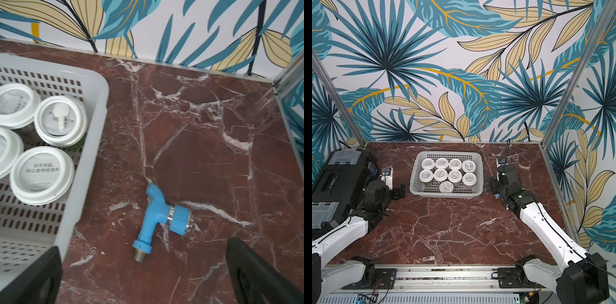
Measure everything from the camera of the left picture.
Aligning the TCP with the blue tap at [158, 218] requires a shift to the right.
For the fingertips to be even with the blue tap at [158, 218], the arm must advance 12.9 cm.
